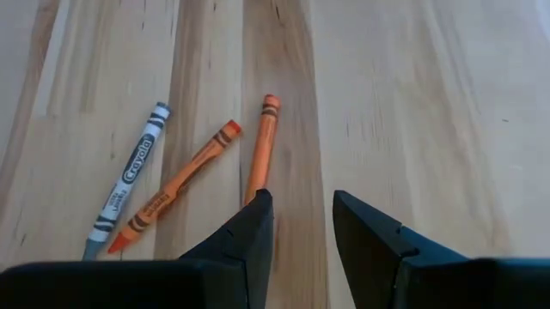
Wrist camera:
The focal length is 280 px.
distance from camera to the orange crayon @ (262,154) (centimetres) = 15.0
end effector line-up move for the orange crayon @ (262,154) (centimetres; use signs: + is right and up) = [-2.0, 0.3]
